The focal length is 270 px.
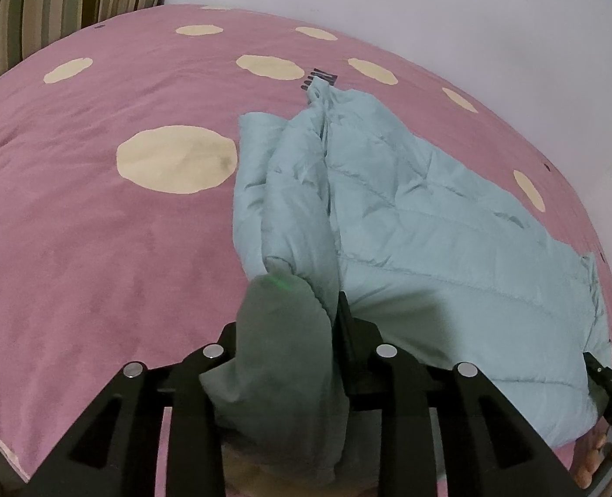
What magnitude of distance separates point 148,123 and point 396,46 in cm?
74.2

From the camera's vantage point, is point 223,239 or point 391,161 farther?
point 391,161

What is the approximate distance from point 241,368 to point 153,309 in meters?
0.088

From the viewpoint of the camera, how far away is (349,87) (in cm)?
36.5

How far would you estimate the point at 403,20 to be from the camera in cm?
52.2

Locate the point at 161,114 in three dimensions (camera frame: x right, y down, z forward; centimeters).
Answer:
(-14.7, -13.4, 21.9)

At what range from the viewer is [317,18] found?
59.2 cm

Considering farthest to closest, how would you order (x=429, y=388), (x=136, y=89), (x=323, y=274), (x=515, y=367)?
1. (x=136, y=89)
2. (x=515, y=367)
3. (x=323, y=274)
4. (x=429, y=388)

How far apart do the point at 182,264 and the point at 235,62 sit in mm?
346

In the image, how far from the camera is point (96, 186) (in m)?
0.152

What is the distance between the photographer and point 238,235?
146 mm

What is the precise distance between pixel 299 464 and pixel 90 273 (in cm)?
14.8

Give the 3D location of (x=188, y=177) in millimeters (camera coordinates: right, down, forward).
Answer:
(-87, -52, 181)

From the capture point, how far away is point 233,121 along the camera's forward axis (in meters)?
0.240

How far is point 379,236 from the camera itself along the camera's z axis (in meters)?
0.166

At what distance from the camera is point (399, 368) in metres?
0.070

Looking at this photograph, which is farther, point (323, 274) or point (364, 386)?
point (323, 274)

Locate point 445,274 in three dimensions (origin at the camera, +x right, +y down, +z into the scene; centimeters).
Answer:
(9.6, 1.9, 16.7)

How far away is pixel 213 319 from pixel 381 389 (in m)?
0.098

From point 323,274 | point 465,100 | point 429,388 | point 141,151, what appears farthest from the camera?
point 465,100

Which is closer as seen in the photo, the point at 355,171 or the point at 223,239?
the point at 223,239

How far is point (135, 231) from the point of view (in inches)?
5.76

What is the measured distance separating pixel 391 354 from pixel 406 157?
0.615 feet
